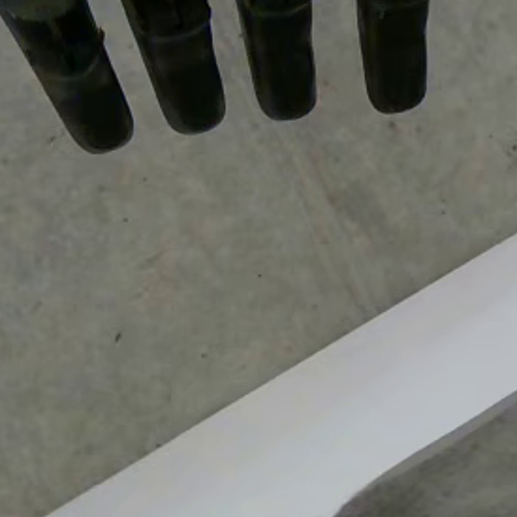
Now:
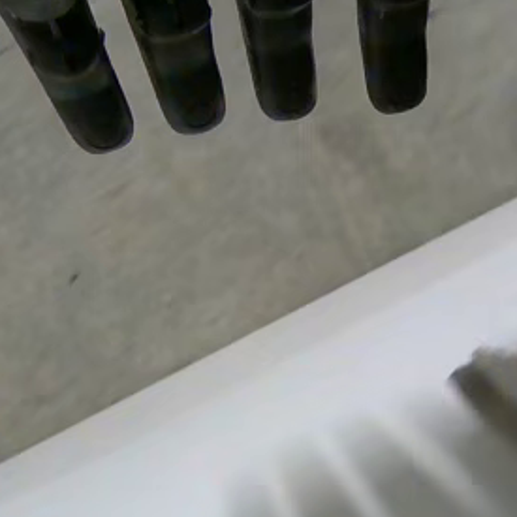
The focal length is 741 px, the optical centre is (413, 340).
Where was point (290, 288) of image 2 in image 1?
[307, 335]
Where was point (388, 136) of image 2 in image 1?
[385, 198]
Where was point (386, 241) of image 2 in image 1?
[387, 290]
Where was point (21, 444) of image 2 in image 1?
[74, 490]
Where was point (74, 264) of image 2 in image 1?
[118, 325]
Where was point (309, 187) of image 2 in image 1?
[320, 246]
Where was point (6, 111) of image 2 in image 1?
[56, 193]
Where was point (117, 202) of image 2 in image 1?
[155, 268]
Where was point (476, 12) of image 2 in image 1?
[455, 89]
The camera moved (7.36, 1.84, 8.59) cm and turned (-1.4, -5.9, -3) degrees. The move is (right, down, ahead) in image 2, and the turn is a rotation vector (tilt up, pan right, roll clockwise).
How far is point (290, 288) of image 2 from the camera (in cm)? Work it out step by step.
Match in image 1: (307, 335)
Lens distortion: small
Without the rotation = (307, 335) rotated by (1.4, 5.9, 3) degrees = (385, 314)
Parallax in x = 385 - 290 = 95 px
Pixels from centre = 385 - 413 = -28 px
Depth = (focal length * move right - pixels from centre * move ahead) / parallax = (741 * 7.36 - (-28) * 8.59) / 95 = (5453.76 - (-240.52)) / 95 = 5694.28 / 95 = 59.9 cm
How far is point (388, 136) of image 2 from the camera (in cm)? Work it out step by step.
Match in image 1: (385, 198)
Lens distortion: small
Without the rotation = (385, 198) rotated by (1.4, 5.9, 3) degrees = (469, 180)
Parallax in x = 469 - 388 = 81 px
Pixels from centre = 469 - 413 = 56 px
Depth = (focal length * move right - pixels from centre * move ahead) / parallax = (741 * 7.36 - 56 * 8.59) / 81 = (5453.76 - 481.04) / 81 = 4972.72 / 81 = 61.4 cm
